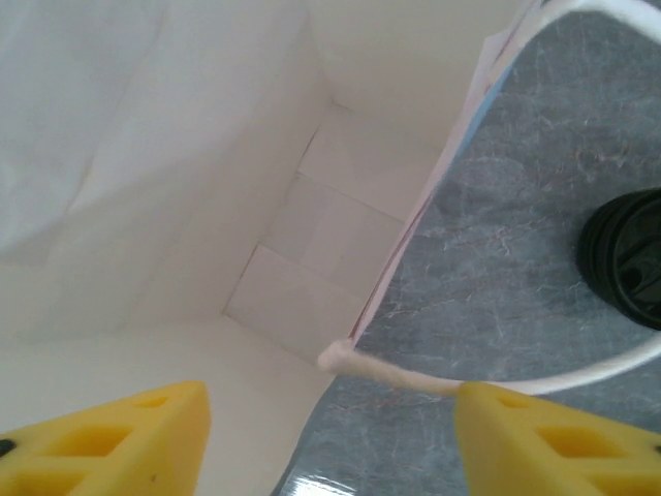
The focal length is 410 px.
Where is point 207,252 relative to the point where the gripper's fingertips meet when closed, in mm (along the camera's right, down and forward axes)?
(-79, -32, 173)

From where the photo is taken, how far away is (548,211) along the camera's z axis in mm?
322

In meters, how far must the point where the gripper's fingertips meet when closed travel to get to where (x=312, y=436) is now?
0.267

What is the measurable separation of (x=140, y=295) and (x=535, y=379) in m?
0.288

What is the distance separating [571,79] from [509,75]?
0.048m

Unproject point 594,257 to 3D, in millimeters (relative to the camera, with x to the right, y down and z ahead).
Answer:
(180, 6, 269)

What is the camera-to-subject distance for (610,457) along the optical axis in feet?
0.205

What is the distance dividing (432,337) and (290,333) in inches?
4.58

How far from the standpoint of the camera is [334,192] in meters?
0.350

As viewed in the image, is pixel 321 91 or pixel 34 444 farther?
pixel 321 91

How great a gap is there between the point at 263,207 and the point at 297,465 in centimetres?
21.3

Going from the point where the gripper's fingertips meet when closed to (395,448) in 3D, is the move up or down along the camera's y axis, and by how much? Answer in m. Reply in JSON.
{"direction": "down", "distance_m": 0.125}

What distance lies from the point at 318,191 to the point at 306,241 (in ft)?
0.145

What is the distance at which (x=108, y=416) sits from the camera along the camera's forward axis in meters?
0.072

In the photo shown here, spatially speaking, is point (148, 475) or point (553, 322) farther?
point (553, 322)

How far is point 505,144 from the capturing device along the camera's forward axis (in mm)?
332

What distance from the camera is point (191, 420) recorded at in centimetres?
8.3

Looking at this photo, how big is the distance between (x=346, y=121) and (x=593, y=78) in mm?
203

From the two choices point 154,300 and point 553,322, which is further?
point 553,322

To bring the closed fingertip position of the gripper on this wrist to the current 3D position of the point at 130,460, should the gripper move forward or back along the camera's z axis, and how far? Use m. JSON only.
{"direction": "back", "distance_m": 0.034}

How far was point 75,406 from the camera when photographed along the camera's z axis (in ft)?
0.458

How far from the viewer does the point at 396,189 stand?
342 mm

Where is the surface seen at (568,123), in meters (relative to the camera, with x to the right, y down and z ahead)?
(0.197, -0.102, 0.327)

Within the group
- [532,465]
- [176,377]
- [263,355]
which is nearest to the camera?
[532,465]

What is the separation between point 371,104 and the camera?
0.325m

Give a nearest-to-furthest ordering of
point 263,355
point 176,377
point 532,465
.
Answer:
point 532,465 → point 176,377 → point 263,355

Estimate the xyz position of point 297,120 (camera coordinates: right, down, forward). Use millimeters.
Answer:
(-21, -97, 306)
